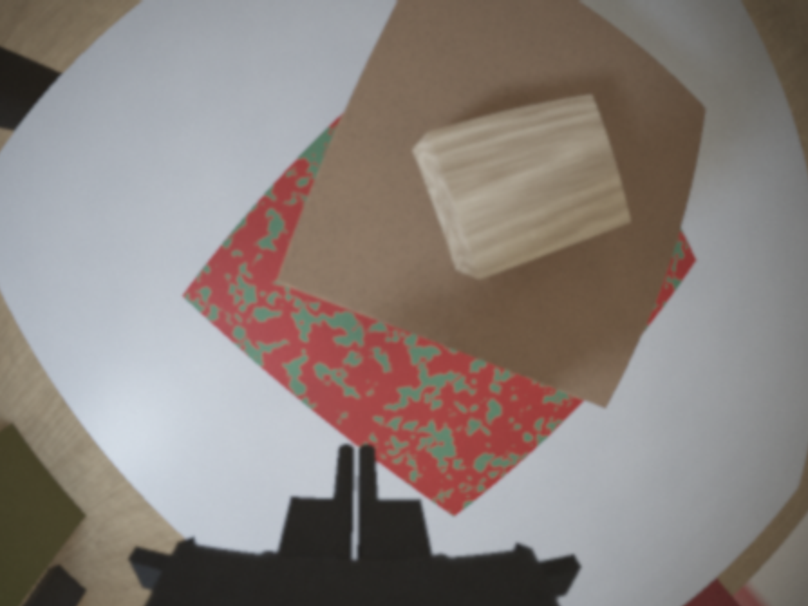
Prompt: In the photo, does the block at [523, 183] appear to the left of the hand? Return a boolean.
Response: False

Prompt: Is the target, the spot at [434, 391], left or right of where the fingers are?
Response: Right

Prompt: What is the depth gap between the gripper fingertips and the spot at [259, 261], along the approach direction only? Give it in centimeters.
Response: Around 9.0 centimeters

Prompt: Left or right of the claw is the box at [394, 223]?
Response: Right

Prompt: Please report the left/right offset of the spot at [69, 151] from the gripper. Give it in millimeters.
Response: Left: 187 millimeters

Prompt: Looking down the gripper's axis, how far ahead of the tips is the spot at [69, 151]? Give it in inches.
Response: Around 3.4 inches

